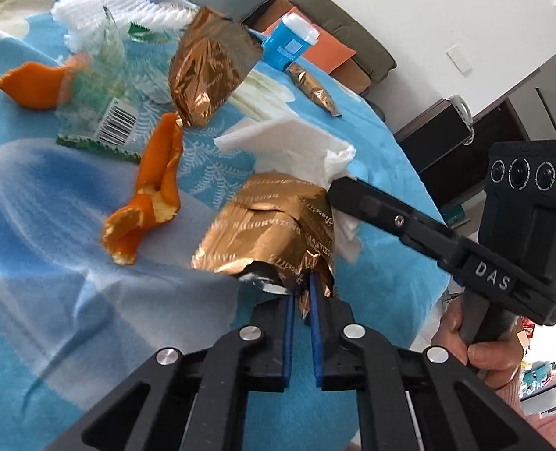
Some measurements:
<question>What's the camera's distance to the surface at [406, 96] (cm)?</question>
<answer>133</answer>
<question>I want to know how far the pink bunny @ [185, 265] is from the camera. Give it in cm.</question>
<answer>Not found.</answer>
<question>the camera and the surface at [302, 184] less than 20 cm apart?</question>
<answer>Yes.</answer>
